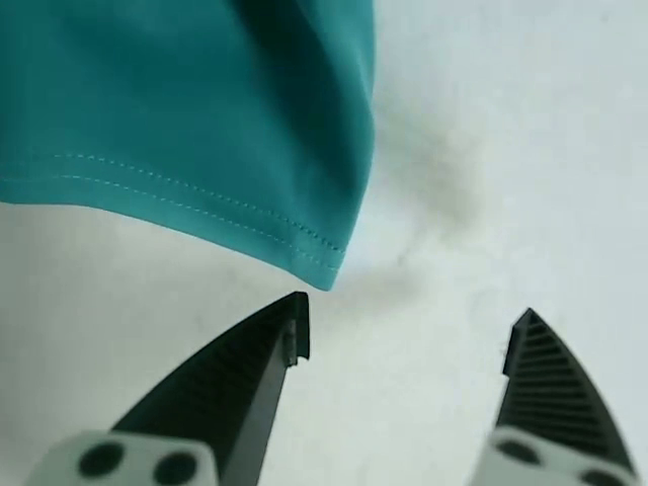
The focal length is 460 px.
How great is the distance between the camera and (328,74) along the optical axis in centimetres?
12.0

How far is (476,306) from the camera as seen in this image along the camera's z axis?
0.150 meters

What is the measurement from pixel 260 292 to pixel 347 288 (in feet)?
0.093

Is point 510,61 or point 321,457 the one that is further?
point 321,457

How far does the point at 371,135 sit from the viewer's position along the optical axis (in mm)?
127

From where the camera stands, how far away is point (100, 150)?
0.429 ft

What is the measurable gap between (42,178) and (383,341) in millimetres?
116

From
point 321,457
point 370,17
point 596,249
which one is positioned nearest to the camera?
point 370,17

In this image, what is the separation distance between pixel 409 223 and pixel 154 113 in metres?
0.079

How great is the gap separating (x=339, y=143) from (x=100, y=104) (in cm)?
6.6

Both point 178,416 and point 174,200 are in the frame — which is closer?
point 178,416

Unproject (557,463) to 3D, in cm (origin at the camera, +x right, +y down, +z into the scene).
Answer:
(3.4, 3.4, 7.0)

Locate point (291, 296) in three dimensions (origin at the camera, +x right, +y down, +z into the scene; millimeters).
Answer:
(-12, 15, 128)

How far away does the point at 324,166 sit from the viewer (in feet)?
0.431

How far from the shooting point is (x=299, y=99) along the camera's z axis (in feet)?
0.406

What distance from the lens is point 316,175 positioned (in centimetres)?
13.3

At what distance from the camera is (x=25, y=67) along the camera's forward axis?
12.0 centimetres

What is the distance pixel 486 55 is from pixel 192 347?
128mm

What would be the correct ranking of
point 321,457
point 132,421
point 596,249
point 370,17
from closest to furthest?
point 132,421 → point 370,17 → point 596,249 → point 321,457

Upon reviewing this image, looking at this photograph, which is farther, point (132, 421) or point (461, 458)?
point (461, 458)

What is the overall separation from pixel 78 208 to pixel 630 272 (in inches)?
6.76

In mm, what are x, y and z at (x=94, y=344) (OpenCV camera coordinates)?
(-82, 35, 156)

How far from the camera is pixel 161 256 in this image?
0.143 meters
